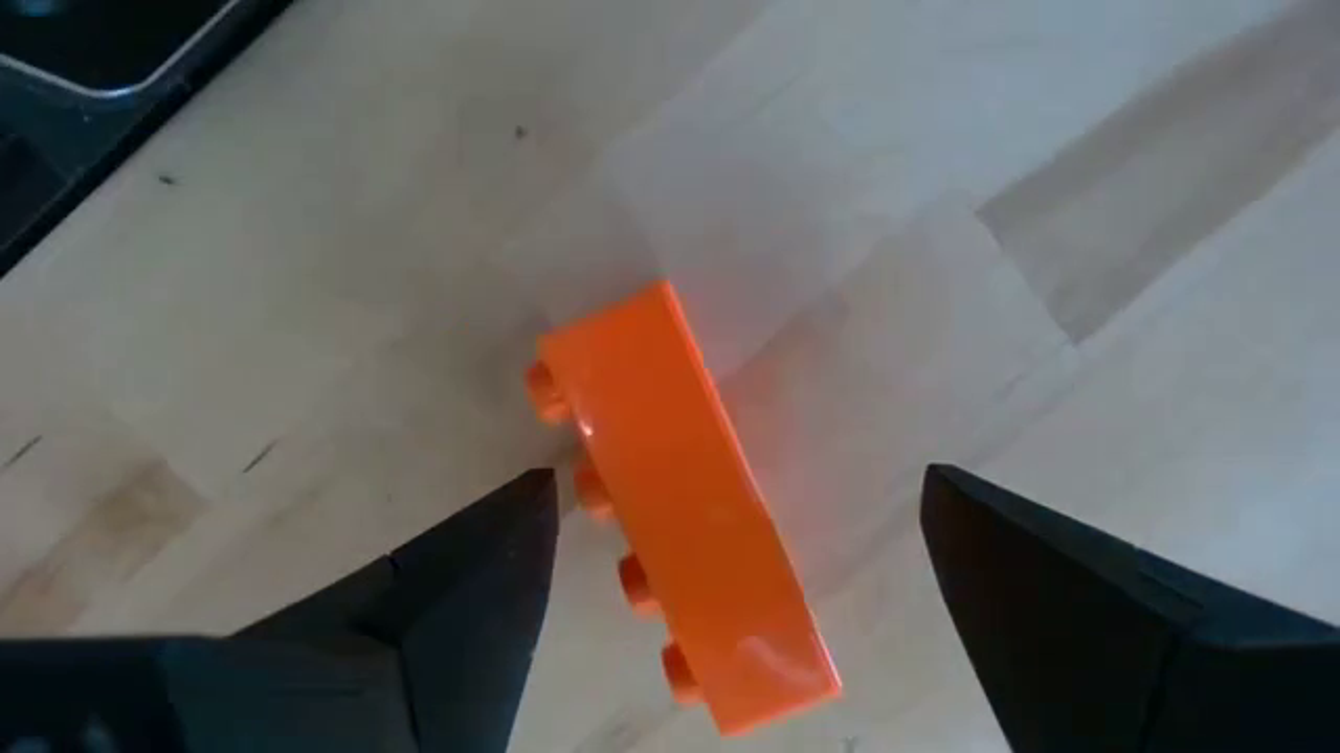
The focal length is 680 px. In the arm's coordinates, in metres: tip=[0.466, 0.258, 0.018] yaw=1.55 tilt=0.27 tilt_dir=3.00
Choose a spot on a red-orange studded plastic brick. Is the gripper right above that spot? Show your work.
Red-orange studded plastic brick: pixel (616, 379)
Spot straight below the gripper: (749, 493)
Gap right in the image ≈ -0.020 m
Gap up in the image ≈ 0.020 m
Image right, in the arm's axes = (cos(yaw), sin(yaw)) = (cos(1.55), sin(1.55)) = (0.021, 1.000)
Image up, in the arm's axes = (-sin(yaw), cos(yaw)) = (-1.000, 0.021)
Move = gap right × image right + gap up × image up = -0.020 × (0.021, 1.000) + 0.020 × (-1.000, 0.021) = (-0.020, -0.020) m
Goal = tip + move = (0.466, 0.258) + (-0.020, -0.020) = (0.446, 0.238) m
Length of the move = √((-0.020)² + (-0.020)²) = 0.028 m
Lined up (within 0.02 m)? 0.028 ≥ 0.02, so no
